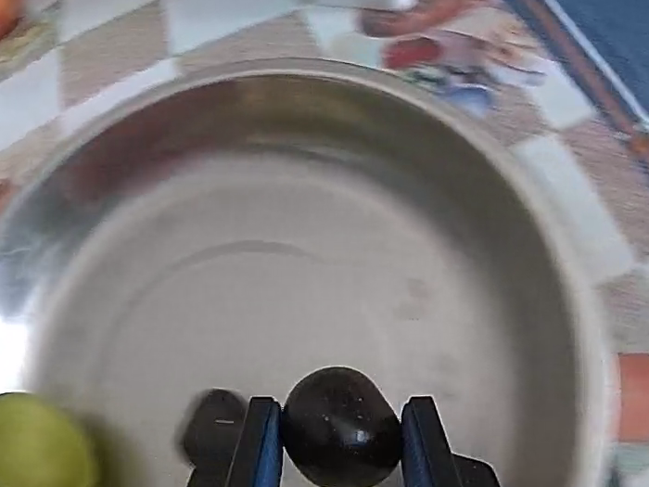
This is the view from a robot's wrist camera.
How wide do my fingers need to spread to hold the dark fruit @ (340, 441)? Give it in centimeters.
2.4 cm

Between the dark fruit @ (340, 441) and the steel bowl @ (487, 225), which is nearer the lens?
the dark fruit

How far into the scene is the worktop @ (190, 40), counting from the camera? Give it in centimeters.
26.1 cm

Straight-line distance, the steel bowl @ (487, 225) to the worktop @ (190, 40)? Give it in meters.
0.179 m

